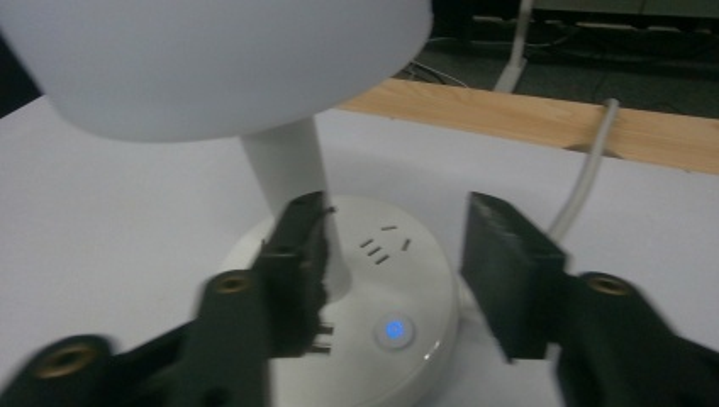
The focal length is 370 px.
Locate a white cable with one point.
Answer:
(585, 182)

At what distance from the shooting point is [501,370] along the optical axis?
0.165 m

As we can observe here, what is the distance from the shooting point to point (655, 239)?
7.99 inches

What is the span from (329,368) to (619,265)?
161 millimetres

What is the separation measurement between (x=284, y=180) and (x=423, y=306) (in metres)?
0.084

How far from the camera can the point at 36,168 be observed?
1.032 feet

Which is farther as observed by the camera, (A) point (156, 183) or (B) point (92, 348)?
(A) point (156, 183)

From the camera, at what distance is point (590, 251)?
0.201 meters

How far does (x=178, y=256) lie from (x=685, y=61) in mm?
1968

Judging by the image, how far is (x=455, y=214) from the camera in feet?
0.758

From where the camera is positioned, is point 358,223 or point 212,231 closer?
point 358,223

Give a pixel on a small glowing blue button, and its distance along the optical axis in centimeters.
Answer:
[392, 329], 15.0 centimeters

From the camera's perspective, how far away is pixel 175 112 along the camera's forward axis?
6.1 centimetres

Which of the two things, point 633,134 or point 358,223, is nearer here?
point 358,223

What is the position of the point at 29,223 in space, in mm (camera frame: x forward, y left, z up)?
(268, 241, -15)

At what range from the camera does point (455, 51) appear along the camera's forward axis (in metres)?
1.717

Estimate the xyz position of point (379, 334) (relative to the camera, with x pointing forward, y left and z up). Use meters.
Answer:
(0.150, -0.008, -0.054)

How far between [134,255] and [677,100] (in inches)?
67.04

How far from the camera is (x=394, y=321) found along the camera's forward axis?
0.502 ft
